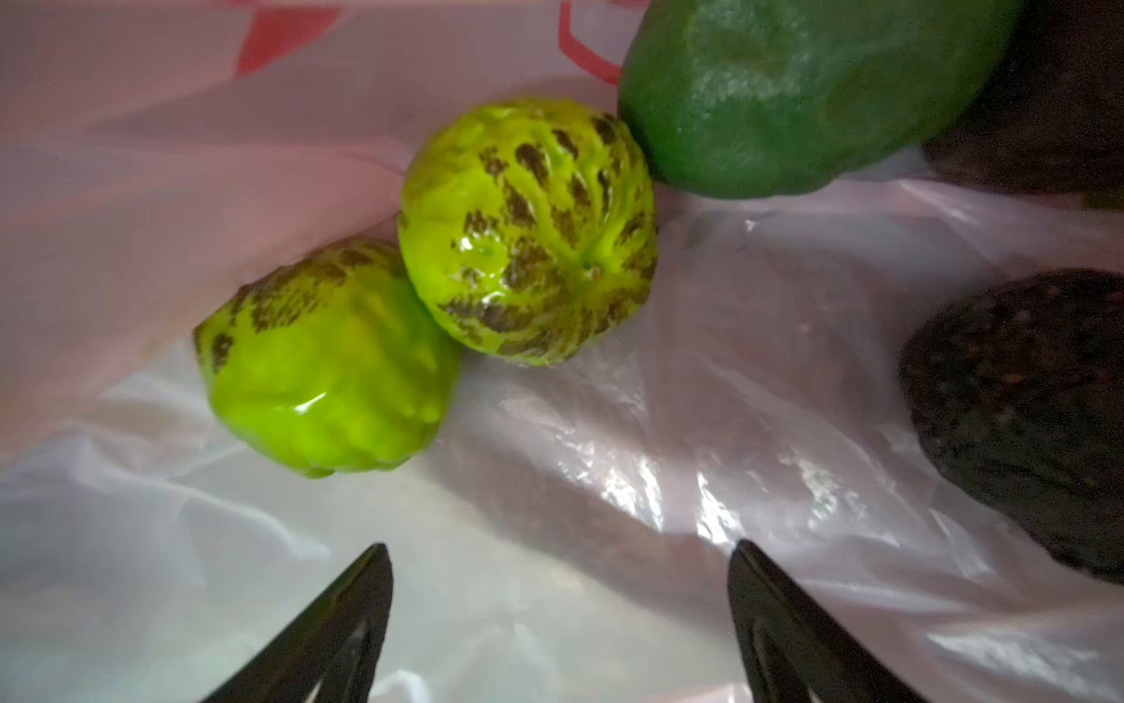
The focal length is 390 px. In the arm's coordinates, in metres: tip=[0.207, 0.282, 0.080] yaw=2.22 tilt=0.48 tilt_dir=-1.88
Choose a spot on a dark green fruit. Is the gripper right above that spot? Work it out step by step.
Dark green fruit: at (791, 91)
Spot straight below the gripper: (600, 461)
Error right in the picture ≈ 0.051 m
Error up in the picture ≈ 0.104 m
Picture right, in the arm's axes = (cos(yaw), sin(yaw)) = (cos(2.22), sin(2.22)) = (-0.605, 0.797)
Picture up, in the arm's axes = (-sin(yaw), cos(yaw)) = (-0.797, -0.605)
Move = error right × picture right + error up × picture up = 0.051 × (-0.605, 0.797) + 0.104 × (-0.797, -0.605) = (-0.114, -0.022) m
New position = tip + move = (0.207, 0.282) + (-0.114, -0.022) = (0.093, 0.260) m
Distance to move = √((-0.114)² + (-0.022)²) = 0.116 m
Lined up (within 0.02 m)? 0.116 ≥ 0.02, so no
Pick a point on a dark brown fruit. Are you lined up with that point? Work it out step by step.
Dark brown fruit: at (1022, 413)
Spot straight below the gripper: (600, 461)
Error right in the picture ≈ 0.103 m
Error up in the picture ≈ 0.036 m
Picture right, in the arm's axes = (cos(yaw), sin(yaw)) = (cos(2.22), sin(2.22)) = (-0.605, 0.797)
Picture up, in the arm's axes = (-sin(yaw), cos(yaw)) = (-0.797, -0.605)
Move = error right × picture right + error up × picture up = 0.103 × (-0.605, 0.797) + 0.036 × (-0.797, -0.605) = (-0.091, 0.060) m
New position = tip + move = (0.207, 0.282) + (-0.091, 0.060) = (0.116, 0.342) m
Distance to move = √((-0.091)² + 0.060²) = 0.109 m
Lined up (within 0.02 m)? 0.109 ≥ 0.02, so no
